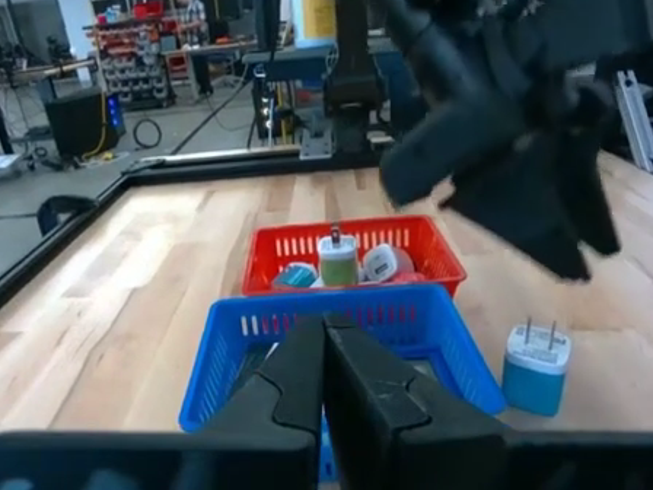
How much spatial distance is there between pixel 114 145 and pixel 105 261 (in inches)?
176.09

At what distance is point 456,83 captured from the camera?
246 mm

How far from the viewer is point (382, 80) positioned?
676 millimetres

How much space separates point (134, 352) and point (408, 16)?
0.303 m

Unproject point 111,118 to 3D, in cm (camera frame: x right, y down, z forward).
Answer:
(-209.4, -122.9, 439.9)

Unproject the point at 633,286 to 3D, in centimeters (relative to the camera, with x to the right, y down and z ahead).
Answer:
(24.5, 3.4, 40.3)

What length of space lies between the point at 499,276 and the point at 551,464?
41.7 centimetres

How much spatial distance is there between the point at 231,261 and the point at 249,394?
0.432 meters

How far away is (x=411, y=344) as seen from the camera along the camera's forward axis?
1.056ft

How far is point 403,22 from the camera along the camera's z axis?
27.0cm

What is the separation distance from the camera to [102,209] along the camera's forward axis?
645mm

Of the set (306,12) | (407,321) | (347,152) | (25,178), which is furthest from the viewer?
(25,178)

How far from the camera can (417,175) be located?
220 mm

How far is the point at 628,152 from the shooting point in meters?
0.686

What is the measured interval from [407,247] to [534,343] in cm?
15.2

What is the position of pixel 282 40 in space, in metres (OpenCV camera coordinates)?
(-0.111, -0.502, 1.152)

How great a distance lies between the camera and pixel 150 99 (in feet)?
15.377

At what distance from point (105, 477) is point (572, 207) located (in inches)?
12.17

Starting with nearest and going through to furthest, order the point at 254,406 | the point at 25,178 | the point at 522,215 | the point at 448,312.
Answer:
the point at 254,406 < the point at 522,215 < the point at 448,312 < the point at 25,178

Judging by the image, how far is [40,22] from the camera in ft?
13.735

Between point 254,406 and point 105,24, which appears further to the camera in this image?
point 105,24

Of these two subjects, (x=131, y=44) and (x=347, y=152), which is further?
(x=131, y=44)

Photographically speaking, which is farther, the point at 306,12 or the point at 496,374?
the point at 306,12
